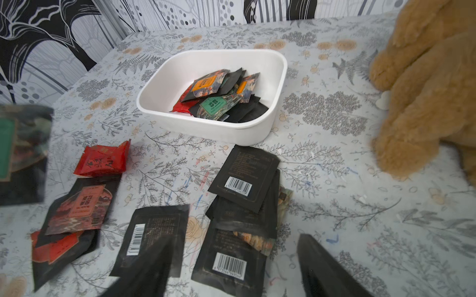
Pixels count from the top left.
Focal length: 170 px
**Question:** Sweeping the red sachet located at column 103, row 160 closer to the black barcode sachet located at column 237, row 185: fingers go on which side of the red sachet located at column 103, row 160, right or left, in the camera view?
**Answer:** left

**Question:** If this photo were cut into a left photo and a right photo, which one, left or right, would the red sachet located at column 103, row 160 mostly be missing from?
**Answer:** right

